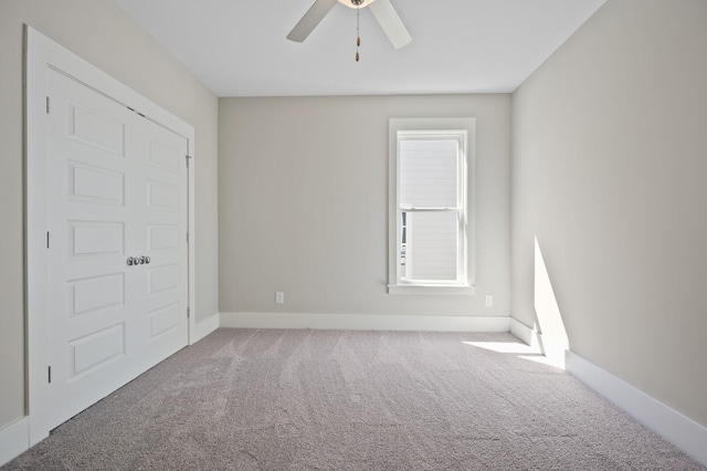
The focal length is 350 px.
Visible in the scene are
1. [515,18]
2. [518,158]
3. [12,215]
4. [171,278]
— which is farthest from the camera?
[518,158]

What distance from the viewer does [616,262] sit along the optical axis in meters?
2.33

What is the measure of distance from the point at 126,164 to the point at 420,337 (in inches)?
123

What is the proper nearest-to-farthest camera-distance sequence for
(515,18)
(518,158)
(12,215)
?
(12,215)
(515,18)
(518,158)

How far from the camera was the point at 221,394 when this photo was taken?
8.00ft

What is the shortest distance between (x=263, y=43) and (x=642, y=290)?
326 cm

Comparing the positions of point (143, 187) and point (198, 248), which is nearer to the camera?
point (143, 187)

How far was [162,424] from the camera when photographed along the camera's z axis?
2053 mm

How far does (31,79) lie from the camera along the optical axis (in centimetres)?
181

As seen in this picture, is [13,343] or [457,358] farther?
[457,358]

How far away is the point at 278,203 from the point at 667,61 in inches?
136

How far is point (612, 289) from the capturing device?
2.38 meters

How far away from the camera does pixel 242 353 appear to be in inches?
129

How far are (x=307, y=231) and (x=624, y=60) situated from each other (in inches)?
123

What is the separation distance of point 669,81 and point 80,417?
3876 mm

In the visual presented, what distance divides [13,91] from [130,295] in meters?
1.45

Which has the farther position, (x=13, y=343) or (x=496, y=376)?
(x=496, y=376)

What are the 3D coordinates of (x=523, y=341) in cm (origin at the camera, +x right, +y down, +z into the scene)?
(177, 110, 368)

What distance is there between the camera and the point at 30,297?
5.94 feet

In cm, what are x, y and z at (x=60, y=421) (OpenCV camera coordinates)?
(-167, 106, 201)

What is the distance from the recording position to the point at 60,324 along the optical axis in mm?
2008

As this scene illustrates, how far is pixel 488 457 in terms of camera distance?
5.77 ft

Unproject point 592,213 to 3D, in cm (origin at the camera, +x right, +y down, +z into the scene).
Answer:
(175, -16, 258)
